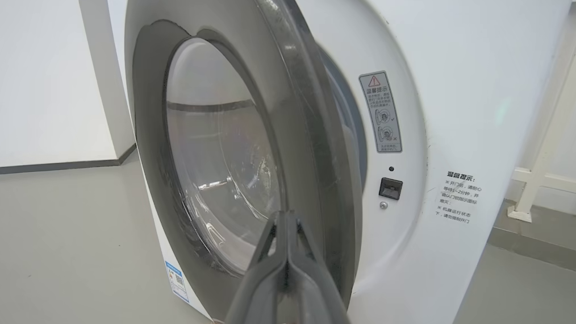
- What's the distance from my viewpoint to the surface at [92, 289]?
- 71 centimetres.
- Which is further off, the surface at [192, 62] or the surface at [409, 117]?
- The surface at [192, 62] is further away.
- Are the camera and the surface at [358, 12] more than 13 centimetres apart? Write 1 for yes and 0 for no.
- 1
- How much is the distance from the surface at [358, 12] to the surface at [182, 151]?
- Roughly 33 centimetres in a straight line.
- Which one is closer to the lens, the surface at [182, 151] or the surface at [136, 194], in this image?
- The surface at [182, 151].
